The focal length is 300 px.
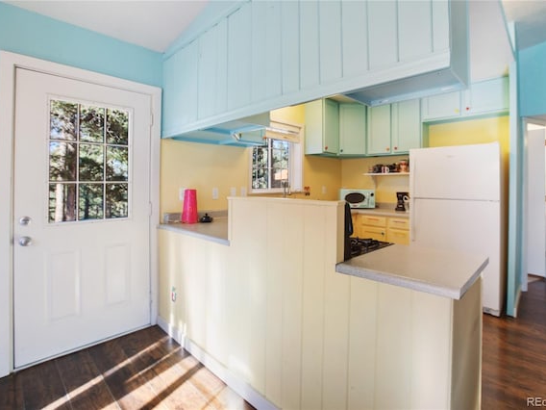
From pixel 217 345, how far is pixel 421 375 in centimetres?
133

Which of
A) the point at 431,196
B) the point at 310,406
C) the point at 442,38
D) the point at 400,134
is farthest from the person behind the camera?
the point at 400,134

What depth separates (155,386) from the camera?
1864 millimetres

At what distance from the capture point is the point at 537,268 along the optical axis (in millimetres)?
4049

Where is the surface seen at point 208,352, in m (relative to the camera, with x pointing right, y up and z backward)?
(-0.45, -1.03, -2.07)

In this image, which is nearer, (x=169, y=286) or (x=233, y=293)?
(x=233, y=293)

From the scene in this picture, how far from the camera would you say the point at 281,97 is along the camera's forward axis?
1569mm

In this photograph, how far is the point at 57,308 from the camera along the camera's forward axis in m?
2.20

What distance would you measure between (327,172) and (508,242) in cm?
238

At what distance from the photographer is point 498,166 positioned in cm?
264

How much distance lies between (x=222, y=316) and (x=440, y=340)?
52.1 inches

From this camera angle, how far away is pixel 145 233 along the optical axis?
103 inches

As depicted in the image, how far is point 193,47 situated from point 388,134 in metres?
2.70

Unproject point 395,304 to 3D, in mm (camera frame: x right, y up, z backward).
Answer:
(471, -381, -1122)

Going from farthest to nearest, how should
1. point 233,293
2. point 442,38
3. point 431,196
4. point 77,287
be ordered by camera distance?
1. point 431,196
2. point 77,287
3. point 233,293
4. point 442,38

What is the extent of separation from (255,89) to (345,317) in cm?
131

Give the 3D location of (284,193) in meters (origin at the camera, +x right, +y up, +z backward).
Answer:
(0.15, 0.14, -3.78)

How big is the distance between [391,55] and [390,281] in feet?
2.92

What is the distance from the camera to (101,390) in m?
1.84

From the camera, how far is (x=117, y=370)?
80.3 inches

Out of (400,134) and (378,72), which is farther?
(400,134)

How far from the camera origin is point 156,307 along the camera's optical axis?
2689mm

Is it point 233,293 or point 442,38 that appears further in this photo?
point 233,293
